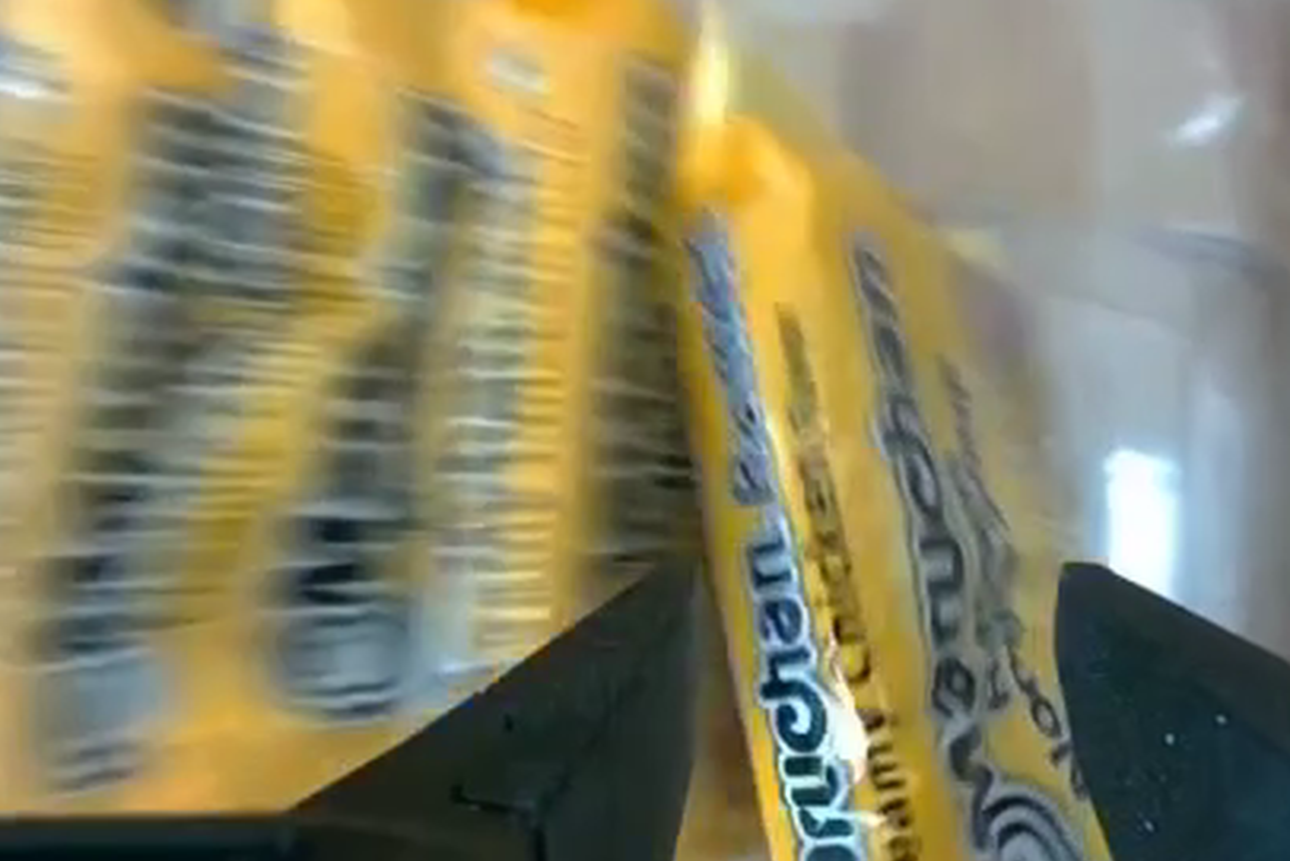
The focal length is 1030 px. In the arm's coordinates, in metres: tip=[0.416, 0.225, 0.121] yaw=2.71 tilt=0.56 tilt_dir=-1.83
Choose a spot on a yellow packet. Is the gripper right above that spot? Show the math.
Yellow packet: at (856, 576)
Where the gripper would land: (885, 609)
Error right in the picture ≈ -0.004 m
Error up in the picture ≈ 0.004 m
Picture right, in the arm's axes = (cos(yaw), sin(yaw)) = (cos(2.71), sin(2.71)) = (-0.908, 0.418)
Picture up, in the arm's axes = (-sin(yaw), cos(yaw)) = (-0.418, -0.908)
Move = error right × picture right + error up × picture up = -0.004 × (-0.908, 0.418) + 0.004 × (-0.418, -0.908) = (0.002, -0.005) m
Goal = tip + move = (0.416, 0.225) + (0.002, -0.005) = (0.418, 0.220) m
Length of the move = √(0.002² + (-0.005)²) = 0.005 m
Lined up (within 0.02 m)? 0.005 < 0.02, so yes
